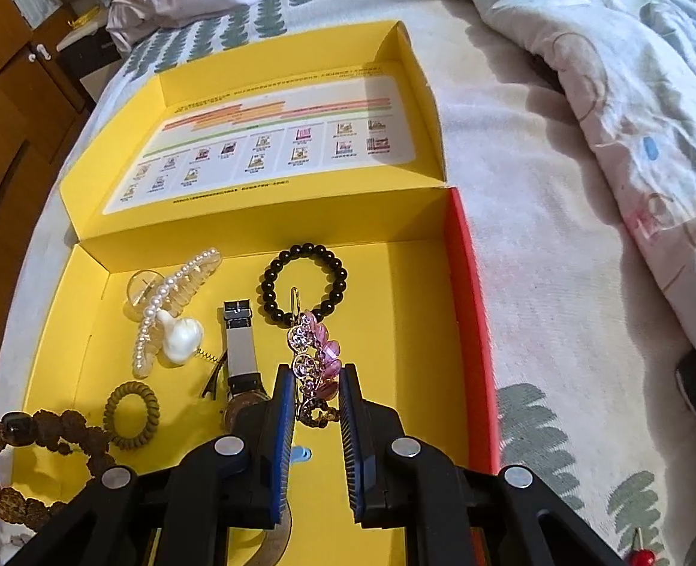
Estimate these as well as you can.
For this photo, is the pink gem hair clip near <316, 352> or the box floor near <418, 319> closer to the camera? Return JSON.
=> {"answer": "pink gem hair clip"}
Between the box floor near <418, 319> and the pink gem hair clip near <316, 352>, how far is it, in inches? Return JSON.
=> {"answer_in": 5.3}
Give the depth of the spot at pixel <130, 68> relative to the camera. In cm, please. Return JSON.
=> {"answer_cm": 55.1}
